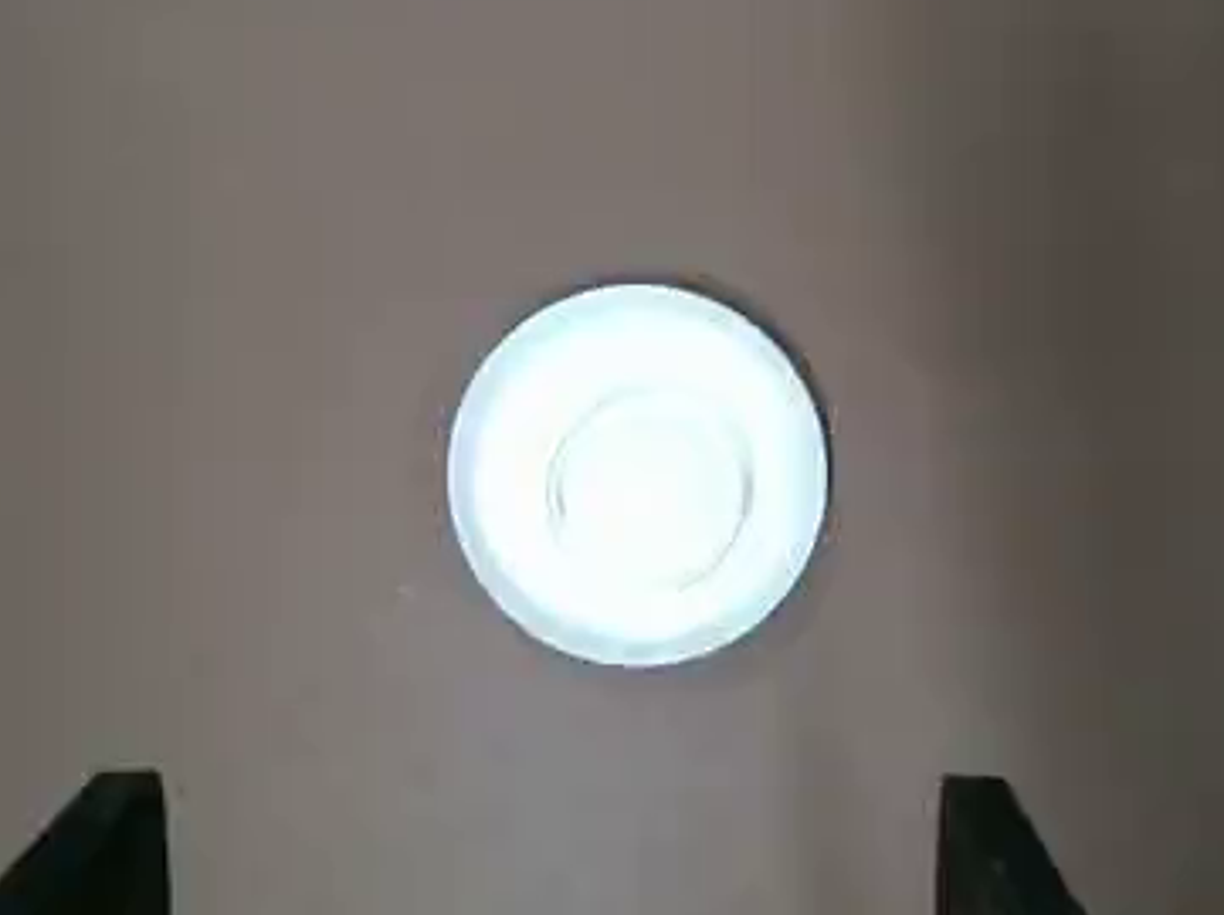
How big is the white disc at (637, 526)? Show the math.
Actual size ≈ 18.7 cm
Endpoints: (637, 286), (637, 665)
Size in pixels = 665 - 286 = 379 px
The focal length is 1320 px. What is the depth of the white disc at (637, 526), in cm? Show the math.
Distance = focal length × actual size / size in pixels = 1320 × 18.7 / 379 = 65.1 cm
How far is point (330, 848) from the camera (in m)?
0.669
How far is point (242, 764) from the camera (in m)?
0.676
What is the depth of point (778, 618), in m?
0.648
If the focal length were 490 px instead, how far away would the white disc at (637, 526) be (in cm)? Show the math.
Distance = focal length × actual size / size in pixels = 490 × 18.7 / 379 = 24.2 cm
